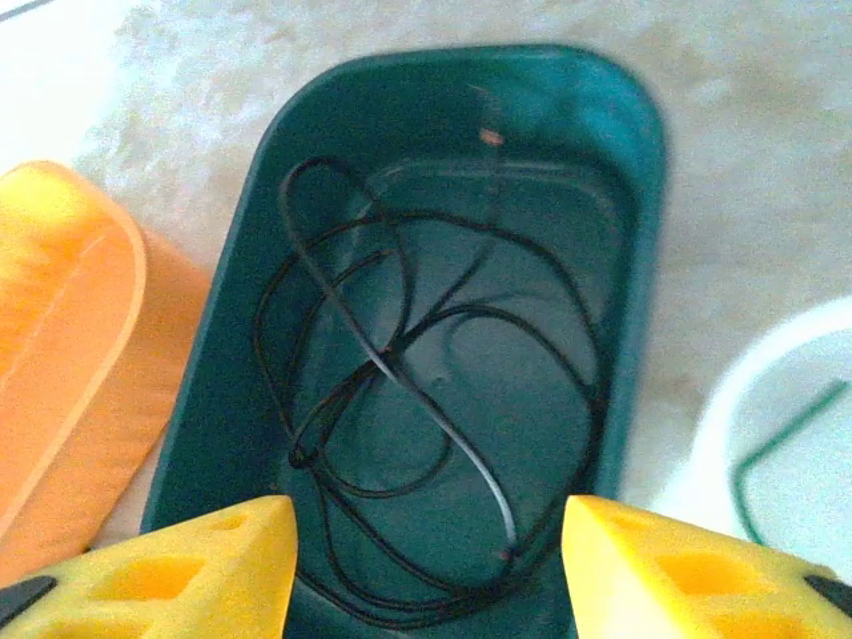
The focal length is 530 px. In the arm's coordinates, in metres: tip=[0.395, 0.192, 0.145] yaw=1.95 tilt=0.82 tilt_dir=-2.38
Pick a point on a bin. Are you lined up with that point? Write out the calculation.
Bin: at (626, 201)
Going straight down, the gripper lands at: (549, 501)
Gap right in the image ≈ 0.042 m
Gap up in the image ≈ 0.117 m
Image right, in the arm's axes = (cos(yaw), sin(yaw)) = (cos(1.95), sin(1.95)) = (-0.370, 0.929)
Image up, in the arm's axes = (-sin(yaw), cos(yaw)) = (-0.929, -0.370)
Move = gap right · image right + gap up · image up = 0.042 · (-0.370, 0.929) + 0.117 · (-0.929, -0.370) = (-0.124, -0.004) m
New position = tip + move = (0.395, 0.192) + (-0.124, -0.004) = (0.271, 0.188) m
Length of the move = √((-0.124)² + (-0.004)²) = 0.124 m
Lined up (within 0.02 m)? 0.124 ≥ 0.02, so no
